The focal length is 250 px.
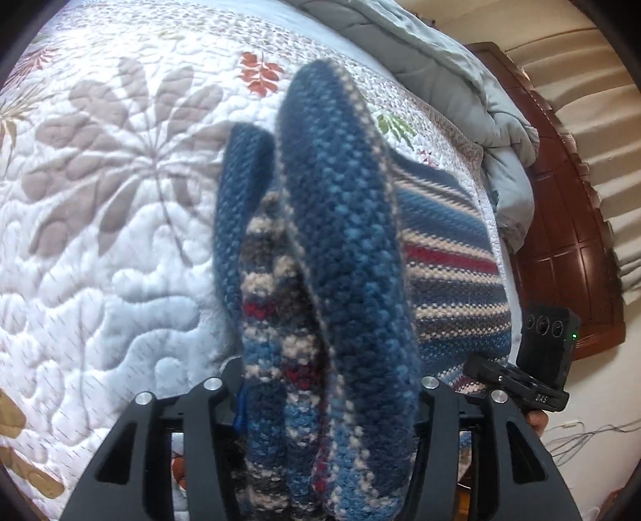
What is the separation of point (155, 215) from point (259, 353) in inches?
3.57

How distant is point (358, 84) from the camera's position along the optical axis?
329 mm

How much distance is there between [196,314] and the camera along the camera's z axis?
108mm

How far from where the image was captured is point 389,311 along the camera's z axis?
63 mm

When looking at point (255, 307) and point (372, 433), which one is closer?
point (372, 433)

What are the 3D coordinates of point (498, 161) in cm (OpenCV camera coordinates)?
(54.3, -34.1, 55.0)

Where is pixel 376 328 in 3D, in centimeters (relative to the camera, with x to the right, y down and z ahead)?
(1.5, 1.4, 6.3)

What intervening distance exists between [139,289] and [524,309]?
1.141 meters

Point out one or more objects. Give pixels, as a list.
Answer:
- white floral quilt (100, 241)
- dark wooden headboard (569, 249)
- knitted sweater (341, 249)
- grey duvet (461, 72)

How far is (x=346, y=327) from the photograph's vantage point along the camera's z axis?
0.065 metres

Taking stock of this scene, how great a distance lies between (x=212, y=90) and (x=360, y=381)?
0.225m

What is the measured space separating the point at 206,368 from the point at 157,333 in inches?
1.14

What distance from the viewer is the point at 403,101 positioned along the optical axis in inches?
16.41

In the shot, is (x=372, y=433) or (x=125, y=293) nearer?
(x=372, y=433)

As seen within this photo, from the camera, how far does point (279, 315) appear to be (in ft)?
0.270

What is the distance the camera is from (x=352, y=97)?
2.73 inches

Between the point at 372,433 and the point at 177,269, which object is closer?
the point at 372,433

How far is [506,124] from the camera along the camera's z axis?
1.640ft
